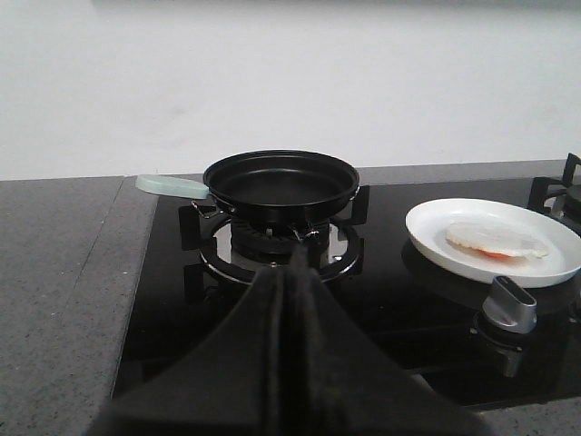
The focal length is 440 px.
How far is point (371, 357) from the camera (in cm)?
7.6
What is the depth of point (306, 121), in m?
0.73
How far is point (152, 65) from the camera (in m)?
0.66
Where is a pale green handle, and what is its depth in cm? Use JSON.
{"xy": [162, 185], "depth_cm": 37.5}
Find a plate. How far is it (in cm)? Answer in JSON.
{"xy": [428, 220], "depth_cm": 55.2}
